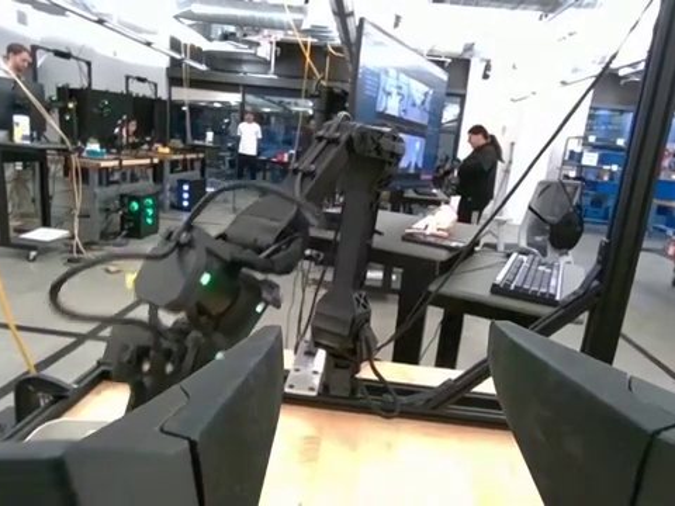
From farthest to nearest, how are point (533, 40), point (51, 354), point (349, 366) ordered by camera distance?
point (533, 40), point (51, 354), point (349, 366)

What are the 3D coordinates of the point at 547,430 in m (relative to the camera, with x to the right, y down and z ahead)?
(0.038, 0.032, 0.080)

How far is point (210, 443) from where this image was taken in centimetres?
6.3

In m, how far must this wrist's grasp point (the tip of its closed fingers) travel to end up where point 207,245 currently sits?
0.31

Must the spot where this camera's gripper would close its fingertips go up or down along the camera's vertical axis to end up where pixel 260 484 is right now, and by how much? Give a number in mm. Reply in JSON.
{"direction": "down", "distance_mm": 24}

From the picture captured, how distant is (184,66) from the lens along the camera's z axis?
575.2 cm

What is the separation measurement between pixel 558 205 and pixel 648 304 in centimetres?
177.3

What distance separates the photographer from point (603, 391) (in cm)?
6.8

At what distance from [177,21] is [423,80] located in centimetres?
533.3

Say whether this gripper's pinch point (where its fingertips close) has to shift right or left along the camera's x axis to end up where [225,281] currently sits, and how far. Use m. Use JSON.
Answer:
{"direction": "left", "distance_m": 0.110}

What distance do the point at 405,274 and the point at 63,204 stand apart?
14.226 feet

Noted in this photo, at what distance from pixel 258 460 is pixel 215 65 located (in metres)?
6.44

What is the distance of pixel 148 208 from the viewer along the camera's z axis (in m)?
5.09

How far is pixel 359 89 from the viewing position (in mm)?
1097

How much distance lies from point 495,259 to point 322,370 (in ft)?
3.13

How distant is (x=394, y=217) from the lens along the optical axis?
1.60 m

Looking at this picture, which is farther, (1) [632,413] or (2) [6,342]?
(2) [6,342]

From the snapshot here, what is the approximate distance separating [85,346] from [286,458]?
2.44 metres

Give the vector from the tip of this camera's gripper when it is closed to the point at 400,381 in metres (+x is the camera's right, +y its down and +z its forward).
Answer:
(0.096, 0.201, 0.668)

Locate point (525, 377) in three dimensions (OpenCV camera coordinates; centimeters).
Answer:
(3.6, 2.4, 8.7)

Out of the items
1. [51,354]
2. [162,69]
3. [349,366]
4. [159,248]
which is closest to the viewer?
[159,248]

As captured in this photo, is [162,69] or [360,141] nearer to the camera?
[360,141]

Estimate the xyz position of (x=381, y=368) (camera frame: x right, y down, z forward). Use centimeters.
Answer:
(8.0, 20.9, 81.8)

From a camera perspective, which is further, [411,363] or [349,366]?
[411,363]

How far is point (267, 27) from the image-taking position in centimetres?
561.4

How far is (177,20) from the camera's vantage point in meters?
5.66

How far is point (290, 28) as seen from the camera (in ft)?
18.49
